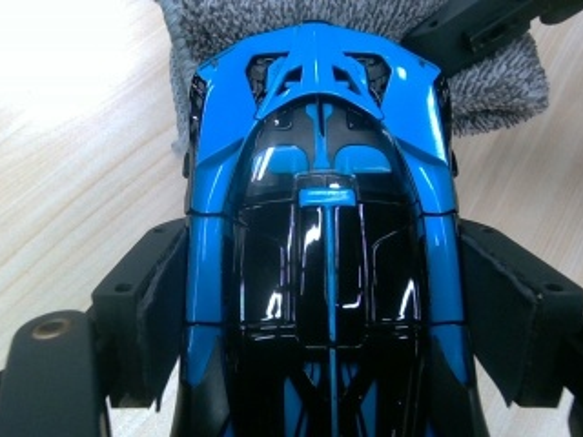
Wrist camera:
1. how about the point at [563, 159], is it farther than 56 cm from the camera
no
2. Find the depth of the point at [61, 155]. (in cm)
21.7 cm
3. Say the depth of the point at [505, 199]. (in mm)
233 mm
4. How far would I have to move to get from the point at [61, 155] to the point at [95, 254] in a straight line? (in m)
0.065 m
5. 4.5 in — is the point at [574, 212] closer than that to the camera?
no
